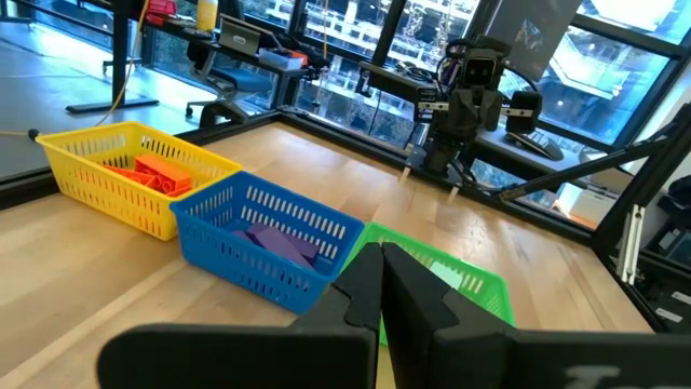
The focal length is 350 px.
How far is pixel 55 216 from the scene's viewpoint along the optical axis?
1.041 ft

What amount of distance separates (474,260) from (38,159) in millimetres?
2330

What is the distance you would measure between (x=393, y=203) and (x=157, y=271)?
1.269 ft

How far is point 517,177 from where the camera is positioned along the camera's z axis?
41.56 inches

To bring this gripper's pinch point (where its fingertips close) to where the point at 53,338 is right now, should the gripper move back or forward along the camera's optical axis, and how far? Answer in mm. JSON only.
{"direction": "forward", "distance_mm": 115}

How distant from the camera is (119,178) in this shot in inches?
11.92

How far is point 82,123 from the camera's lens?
236.3 centimetres

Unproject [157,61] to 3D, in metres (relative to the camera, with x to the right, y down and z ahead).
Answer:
(-2.074, -1.479, 3.739)

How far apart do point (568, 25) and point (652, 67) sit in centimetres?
258.9

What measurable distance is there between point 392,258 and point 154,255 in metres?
0.296

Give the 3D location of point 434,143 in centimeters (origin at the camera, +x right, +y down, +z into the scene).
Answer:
(18.2, -11.6, 74.1)

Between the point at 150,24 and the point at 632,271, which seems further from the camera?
the point at 150,24

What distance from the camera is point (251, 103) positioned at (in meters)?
3.554

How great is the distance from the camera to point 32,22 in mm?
3692

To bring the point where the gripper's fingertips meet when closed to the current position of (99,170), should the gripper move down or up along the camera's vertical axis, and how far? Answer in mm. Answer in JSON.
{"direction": "up", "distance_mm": 44}

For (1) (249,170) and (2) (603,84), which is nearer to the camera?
(1) (249,170)

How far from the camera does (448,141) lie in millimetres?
725

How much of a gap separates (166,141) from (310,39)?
3.448 metres

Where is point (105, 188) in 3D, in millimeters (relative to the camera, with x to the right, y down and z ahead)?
(-223, -9, 316)

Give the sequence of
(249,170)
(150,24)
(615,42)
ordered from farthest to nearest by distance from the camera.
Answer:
1. (615,42)
2. (150,24)
3. (249,170)

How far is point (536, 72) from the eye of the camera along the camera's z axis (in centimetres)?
125.8

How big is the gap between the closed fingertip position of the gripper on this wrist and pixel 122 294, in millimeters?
253

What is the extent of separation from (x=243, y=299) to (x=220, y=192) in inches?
4.43

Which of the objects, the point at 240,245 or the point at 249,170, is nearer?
the point at 240,245

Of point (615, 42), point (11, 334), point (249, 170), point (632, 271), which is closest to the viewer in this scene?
point (11, 334)

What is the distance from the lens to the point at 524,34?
1052 mm

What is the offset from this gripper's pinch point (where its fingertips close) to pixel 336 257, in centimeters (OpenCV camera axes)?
(-2.4, 4.6, 27.1)
